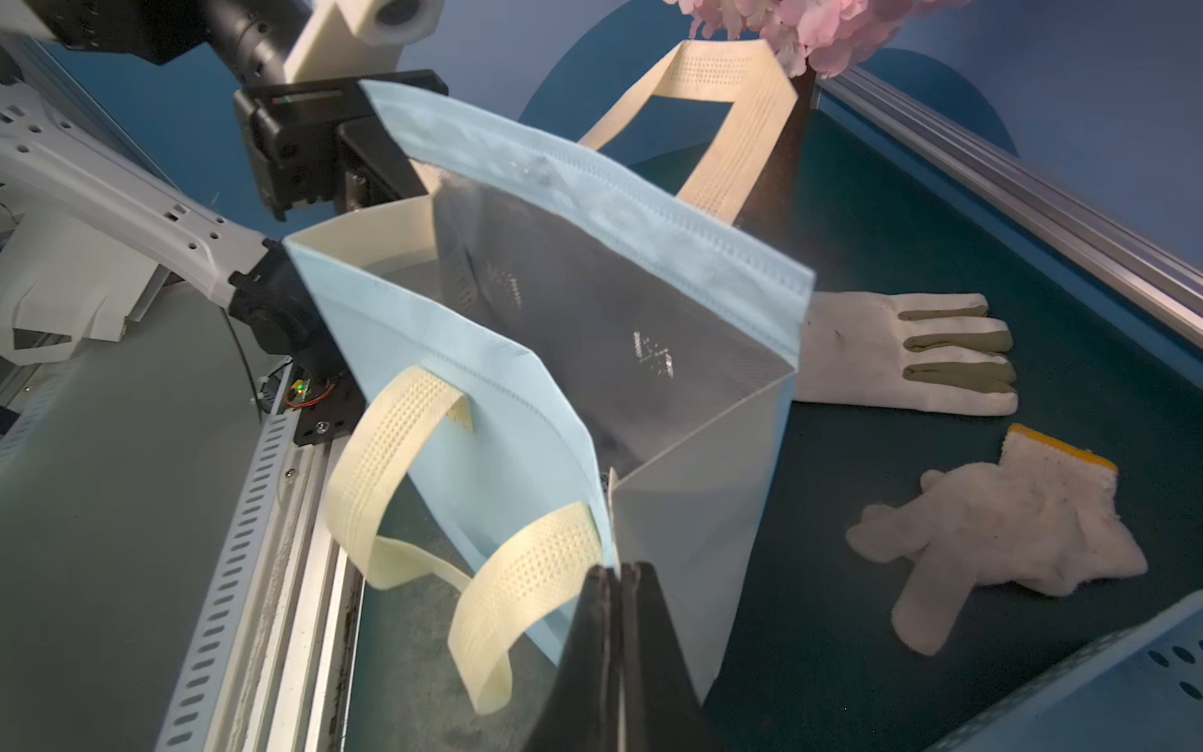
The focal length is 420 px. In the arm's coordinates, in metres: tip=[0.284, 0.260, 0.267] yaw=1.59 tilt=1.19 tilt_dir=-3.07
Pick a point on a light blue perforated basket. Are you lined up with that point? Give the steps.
Light blue perforated basket: at (1071, 711)
Where the gripper would land if it went straight down: (650, 698)
Offset right in the image ≈ 0.213 m
Offset up in the image ≈ -0.010 m
Image right, in the arm's axes = (cos(yaw), sin(yaw)) = (cos(1.59), sin(1.59)) = (-0.019, 1.000)
Image up, in the arm's axes = (-sin(yaw), cos(yaw)) = (-1.000, -0.019)
Move = offset right × image right + offset up × image up = 0.213 × (-0.019, 1.000) + (-0.010) × (-1.000, -0.019) = (0.006, 0.213) m
New position = tip + move = (0.284, 0.260) + (0.006, 0.213) = (0.290, 0.473) m
Distance to move = √(0.006² + 0.213²) = 0.213 m
Lined up (within 0.02 m)? 0.213 ≥ 0.02, so no
